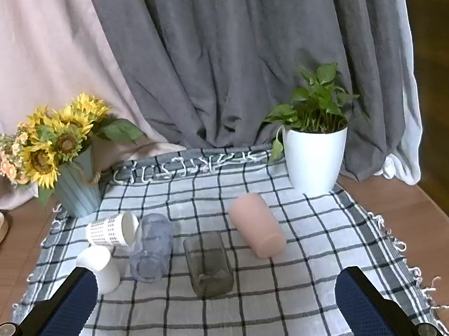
Question: Poking the pink cup at (251, 216) so it drifts toward the white cup at (94, 258): left or right side, as the camera sees it?
Options: right | left
Answer: right

Question: If the camera were pointing due north, would the white potted plant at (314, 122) be east or west of the white cup at (94, 258)?
Options: west | east
Answer: east

Question: Suppose you tipped the photo onto its side so its top edge faced right. Which of the pink cup at (251, 216) or the white potted plant would sit nearer the right edge?
Options: the pink cup | the white potted plant
Answer: the white potted plant

Question: Scanning this photo from bottom to top, which of the white potted plant or the white cup at (94, 258) do you reach last?
Options: the white potted plant | the white cup
Answer: the white potted plant

